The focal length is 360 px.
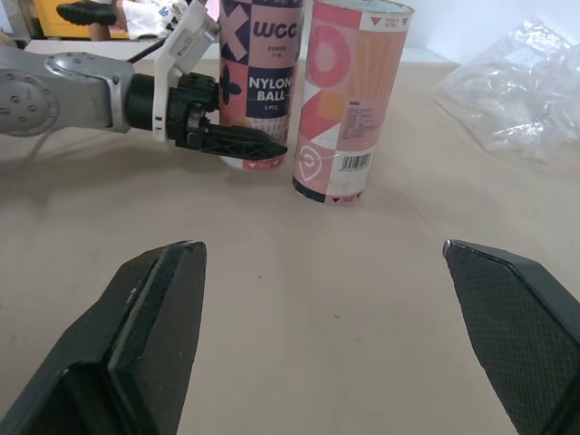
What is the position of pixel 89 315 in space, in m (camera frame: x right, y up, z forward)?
(-0.035, -0.017, 0.060)

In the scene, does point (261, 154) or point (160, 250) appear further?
point (261, 154)

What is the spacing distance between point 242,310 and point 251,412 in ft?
0.182

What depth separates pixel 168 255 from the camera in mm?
77

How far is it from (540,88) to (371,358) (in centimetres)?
42.1

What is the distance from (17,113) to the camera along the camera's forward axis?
256 mm

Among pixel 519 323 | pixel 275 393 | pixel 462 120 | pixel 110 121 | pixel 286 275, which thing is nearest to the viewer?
pixel 519 323

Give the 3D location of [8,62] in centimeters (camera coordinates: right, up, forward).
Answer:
(-20.0, 11.1, 24.6)

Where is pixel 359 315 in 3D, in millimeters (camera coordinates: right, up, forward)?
(38, -54, 198)

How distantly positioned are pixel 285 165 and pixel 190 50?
0.391ft

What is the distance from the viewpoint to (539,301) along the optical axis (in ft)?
0.216

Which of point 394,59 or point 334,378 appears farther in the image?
point 394,59

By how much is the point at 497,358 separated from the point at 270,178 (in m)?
0.239

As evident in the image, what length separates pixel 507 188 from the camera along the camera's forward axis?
1.090 feet

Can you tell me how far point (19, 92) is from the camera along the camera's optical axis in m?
0.249

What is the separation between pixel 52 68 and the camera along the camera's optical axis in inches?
10.26

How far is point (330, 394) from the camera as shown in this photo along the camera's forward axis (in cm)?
16.0

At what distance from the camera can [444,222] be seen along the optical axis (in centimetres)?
27.6

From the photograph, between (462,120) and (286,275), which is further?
(462,120)

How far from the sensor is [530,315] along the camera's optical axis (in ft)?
0.220

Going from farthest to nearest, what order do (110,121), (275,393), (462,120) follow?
(462,120) > (110,121) > (275,393)

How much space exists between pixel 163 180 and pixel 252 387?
0.184 m

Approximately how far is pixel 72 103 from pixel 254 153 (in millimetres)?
143
